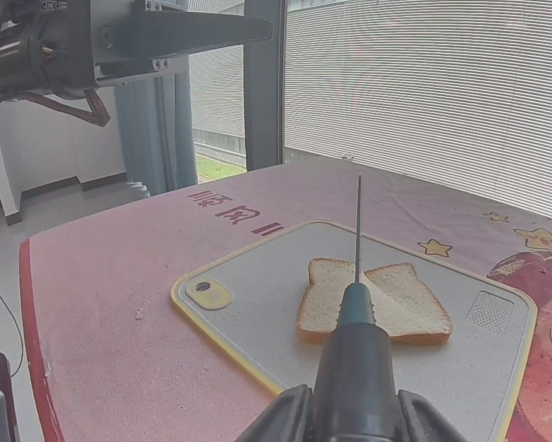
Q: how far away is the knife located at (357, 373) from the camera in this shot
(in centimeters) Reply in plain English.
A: The knife located at (357, 373) lies at roughly 7.1 cm from the camera.
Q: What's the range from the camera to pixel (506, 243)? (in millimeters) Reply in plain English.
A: Looking through the camera, pixel (506, 243) is about 300 mm away.
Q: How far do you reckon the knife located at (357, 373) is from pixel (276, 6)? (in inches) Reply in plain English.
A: From the knife located at (357, 373) to pixel (276, 6) it is 56.7 in.
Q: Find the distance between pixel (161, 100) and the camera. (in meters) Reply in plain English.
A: Looking through the camera, pixel (161, 100) is about 1.679 m away.
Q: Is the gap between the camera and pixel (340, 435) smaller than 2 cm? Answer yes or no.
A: No
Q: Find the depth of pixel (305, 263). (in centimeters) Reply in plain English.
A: The depth of pixel (305, 263) is 29.0 cm.
